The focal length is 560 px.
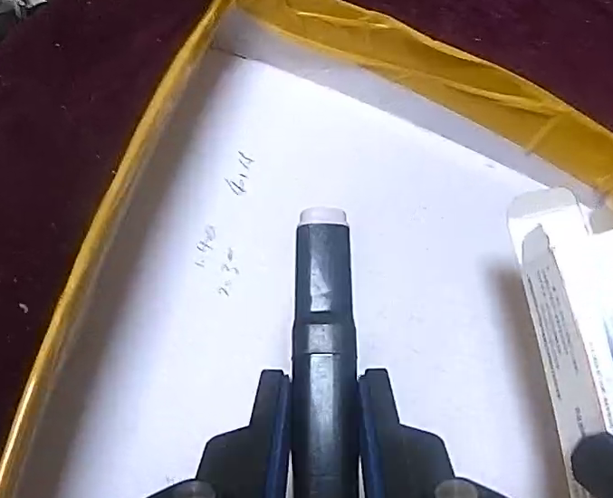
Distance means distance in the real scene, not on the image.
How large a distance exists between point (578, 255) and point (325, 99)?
126 millimetres

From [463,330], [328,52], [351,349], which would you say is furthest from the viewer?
[328,52]

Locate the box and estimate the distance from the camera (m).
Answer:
(607,318), 0.159 m

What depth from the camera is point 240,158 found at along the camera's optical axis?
0.210 meters

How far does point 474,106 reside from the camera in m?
0.241

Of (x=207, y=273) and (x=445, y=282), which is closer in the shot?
(x=207, y=273)

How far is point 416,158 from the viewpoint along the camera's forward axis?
0.238 meters

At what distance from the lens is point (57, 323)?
12.0 cm

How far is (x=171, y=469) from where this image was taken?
0.150 meters

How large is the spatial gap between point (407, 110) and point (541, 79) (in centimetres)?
13.4

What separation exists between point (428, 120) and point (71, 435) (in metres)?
0.196

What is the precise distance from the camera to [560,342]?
168 mm

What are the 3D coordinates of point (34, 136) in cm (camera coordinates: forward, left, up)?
(18.8, 10.2, 4.2)

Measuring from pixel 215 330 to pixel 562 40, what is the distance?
0.332 meters

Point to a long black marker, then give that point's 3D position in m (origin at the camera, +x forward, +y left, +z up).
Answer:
(322, 355), at (0.118, -0.003, -0.023)

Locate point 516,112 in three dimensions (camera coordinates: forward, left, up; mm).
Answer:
(241, -98, 63)

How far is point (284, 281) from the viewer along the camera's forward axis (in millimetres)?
192

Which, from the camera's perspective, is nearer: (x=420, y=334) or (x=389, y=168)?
(x=420, y=334)

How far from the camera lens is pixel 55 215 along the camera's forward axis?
7.01 inches
